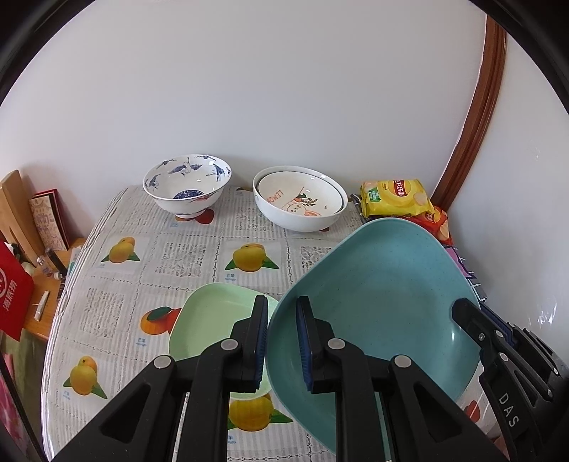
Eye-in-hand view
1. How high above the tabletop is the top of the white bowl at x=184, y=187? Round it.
3 in
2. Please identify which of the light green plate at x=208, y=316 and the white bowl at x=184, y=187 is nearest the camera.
the light green plate
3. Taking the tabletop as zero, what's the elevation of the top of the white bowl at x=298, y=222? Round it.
2 in
